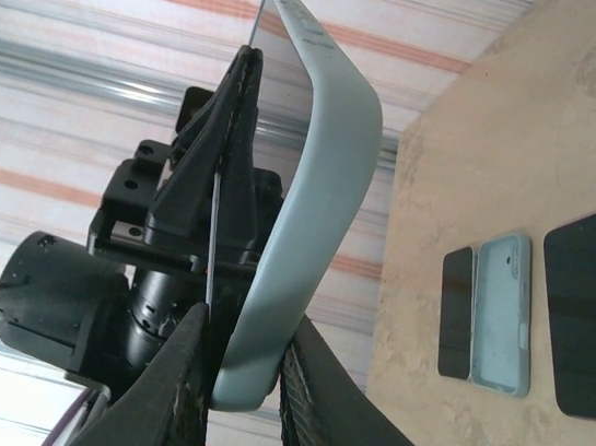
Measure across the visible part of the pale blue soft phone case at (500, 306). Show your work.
Actual size ~ 15.1 cm
Edges: (499, 390), (502, 236)
Size in the image = sqrt((502 - 499)**2 + (390 - 236)**2) = 154 px
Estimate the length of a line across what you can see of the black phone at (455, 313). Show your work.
Actual size ~ 14.6 cm
Edges: (453, 377), (459, 249)
Size in the image = sqrt((459 - 453)**2 + (377 - 249)**2) = 128 px
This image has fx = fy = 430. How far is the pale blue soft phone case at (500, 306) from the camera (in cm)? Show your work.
Depth = focal length * actual size / size in the image = 430 * 15.1 / 154 = 42.2 cm
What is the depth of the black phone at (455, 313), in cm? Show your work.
Depth = focal length * actual size / size in the image = 430 * 14.6 / 128 = 49.0 cm
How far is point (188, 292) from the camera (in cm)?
21.6
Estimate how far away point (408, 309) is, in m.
0.641
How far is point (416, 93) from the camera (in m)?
0.737
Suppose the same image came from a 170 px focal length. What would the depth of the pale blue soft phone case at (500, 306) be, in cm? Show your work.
Depth = focal length * actual size / size in the image = 170 * 15.1 / 154 = 16.7 cm
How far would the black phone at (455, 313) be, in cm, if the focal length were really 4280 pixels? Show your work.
Depth = focal length * actual size / size in the image = 4280 * 14.6 / 128 = 488.2 cm
